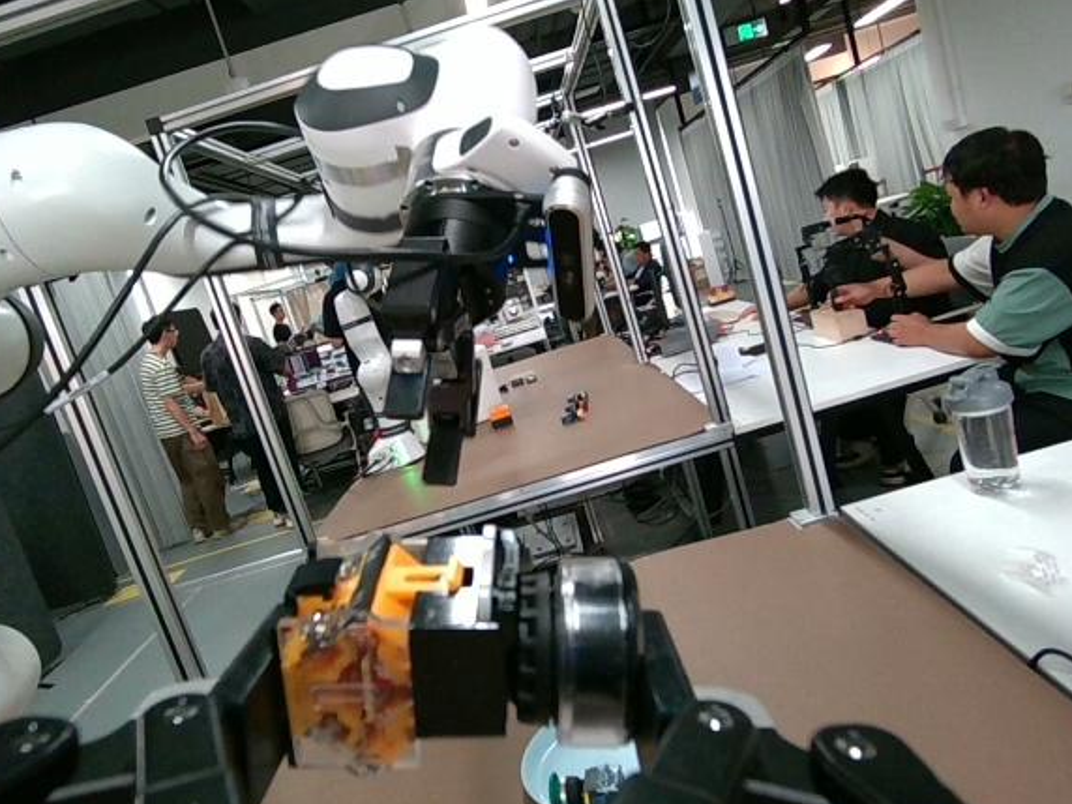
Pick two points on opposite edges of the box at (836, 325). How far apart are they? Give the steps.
True size: about 19.8 cm
Opposite edges: (812, 325), (866, 325)
Size in pixels = 866 - 812 = 54 px
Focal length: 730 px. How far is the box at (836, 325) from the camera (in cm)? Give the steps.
Distance from the camera = focal length * true size / size in pixels = 730 * 19.8 / 54 = 267.7 cm
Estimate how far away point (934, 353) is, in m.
2.145
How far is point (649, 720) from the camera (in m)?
0.125
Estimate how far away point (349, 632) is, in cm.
12.3
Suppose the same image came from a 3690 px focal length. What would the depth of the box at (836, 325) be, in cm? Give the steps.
Distance from the camera = focal length * true size / size in pixels = 3690 * 19.8 / 54 = 1353.0 cm
